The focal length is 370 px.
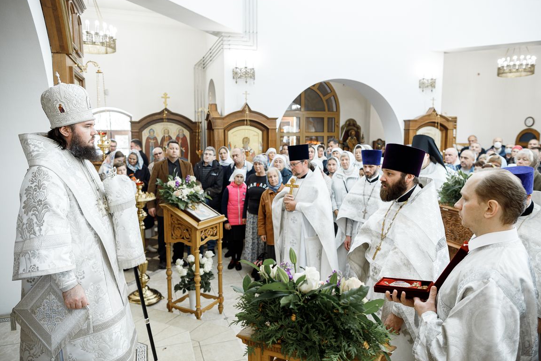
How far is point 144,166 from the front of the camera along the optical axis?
24.3 ft

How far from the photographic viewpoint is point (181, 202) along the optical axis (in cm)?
405

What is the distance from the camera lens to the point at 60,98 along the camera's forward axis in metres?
2.11

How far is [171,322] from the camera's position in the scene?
408cm

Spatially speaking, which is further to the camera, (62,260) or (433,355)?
(62,260)

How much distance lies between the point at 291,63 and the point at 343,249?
20.4ft

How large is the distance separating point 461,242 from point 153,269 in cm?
450

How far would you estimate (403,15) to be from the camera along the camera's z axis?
10.9 metres

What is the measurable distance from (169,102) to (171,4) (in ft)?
17.2

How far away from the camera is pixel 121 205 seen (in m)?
2.35

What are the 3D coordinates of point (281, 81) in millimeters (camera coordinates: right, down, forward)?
(291, -2630, 9720)

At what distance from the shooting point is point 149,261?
20.7 feet

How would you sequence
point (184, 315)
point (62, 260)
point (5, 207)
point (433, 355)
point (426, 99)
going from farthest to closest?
point (426, 99)
point (184, 315)
point (5, 207)
point (62, 260)
point (433, 355)

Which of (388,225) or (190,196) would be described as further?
(190,196)

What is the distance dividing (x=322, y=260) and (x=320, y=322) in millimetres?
2907

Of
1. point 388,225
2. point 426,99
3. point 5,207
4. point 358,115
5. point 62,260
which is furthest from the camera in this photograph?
point 358,115

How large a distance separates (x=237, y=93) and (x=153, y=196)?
5282 mm

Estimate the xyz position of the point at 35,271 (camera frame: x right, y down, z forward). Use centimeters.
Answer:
(-118, 45, 184)

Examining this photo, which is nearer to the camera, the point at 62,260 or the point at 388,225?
the point at 62,260

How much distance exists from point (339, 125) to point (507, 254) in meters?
14.6

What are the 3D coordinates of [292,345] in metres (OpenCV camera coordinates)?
(0.09, 0.69, 1.52)

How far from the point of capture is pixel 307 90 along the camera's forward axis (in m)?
15.0

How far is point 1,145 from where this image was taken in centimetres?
339
